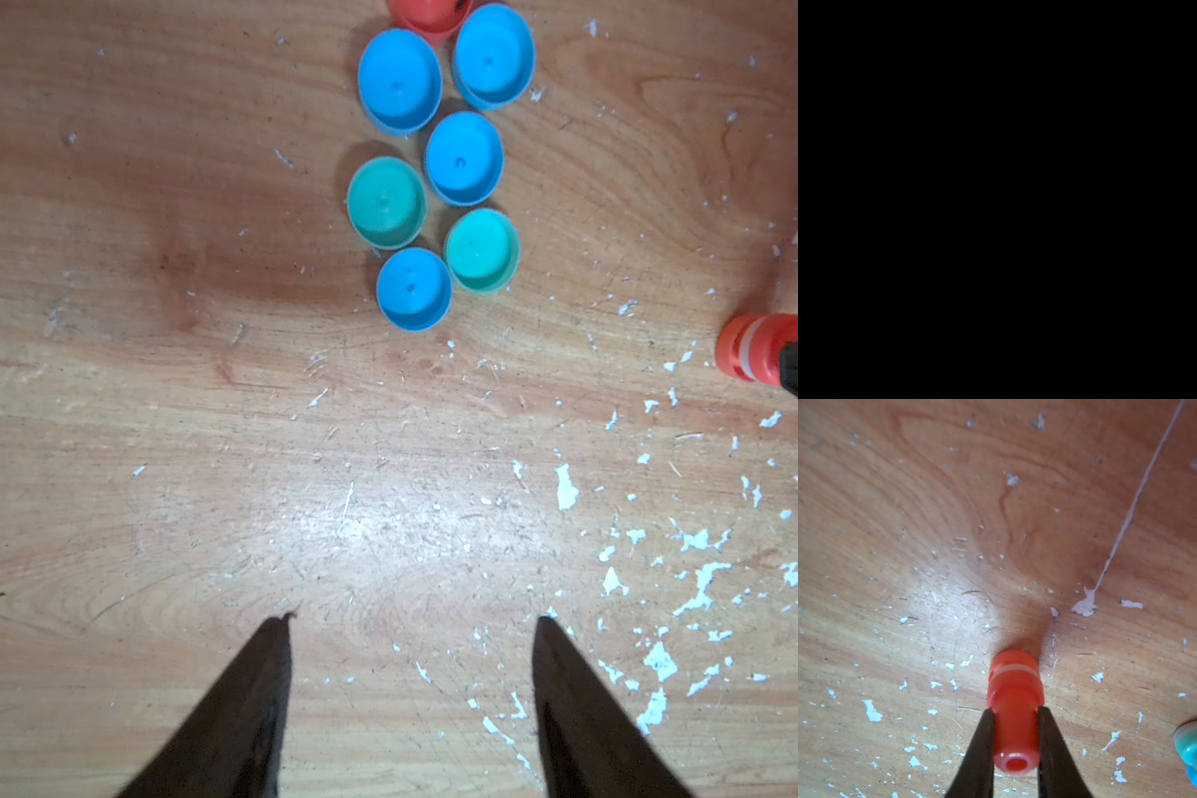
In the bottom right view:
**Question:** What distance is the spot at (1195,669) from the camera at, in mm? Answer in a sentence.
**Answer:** From the viewpoint of this photo, the spot at (1195,669) is 108 mm away.

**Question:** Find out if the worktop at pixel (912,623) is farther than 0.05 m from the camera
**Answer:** Yes

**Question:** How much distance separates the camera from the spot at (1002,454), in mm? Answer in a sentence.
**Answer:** Measured from the camera, the spot at (1002,454) is 75 mm away.

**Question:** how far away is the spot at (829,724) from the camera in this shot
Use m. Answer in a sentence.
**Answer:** The camera sees the spot at (829,724) at a depth of 0.155 m.

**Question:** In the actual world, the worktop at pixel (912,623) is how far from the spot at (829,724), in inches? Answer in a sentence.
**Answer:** Measured in 3D, the distance from the worktop at pixel (912,623) to the spot at (829,724) is 4.0 in.

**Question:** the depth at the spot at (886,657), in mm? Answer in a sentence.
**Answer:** Relative to the camera, the spot at (886,657) sits at a depth of 123 mm.

